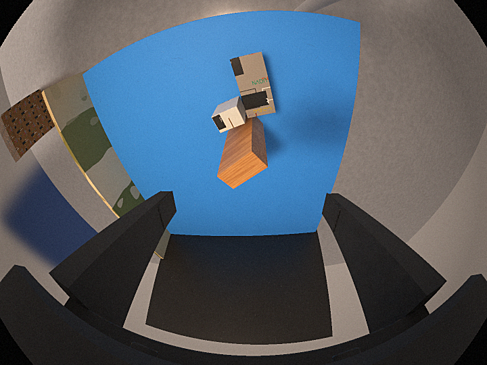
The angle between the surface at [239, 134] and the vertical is 0 degrees.
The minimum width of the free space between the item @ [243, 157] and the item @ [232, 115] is 0.014 m.
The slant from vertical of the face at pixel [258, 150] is 0 degrees.
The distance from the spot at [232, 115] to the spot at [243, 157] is 0.122 m.
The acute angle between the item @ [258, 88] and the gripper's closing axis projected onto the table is 75 degrees.
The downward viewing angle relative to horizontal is 46 degrees.
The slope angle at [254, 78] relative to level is 0 degrees.
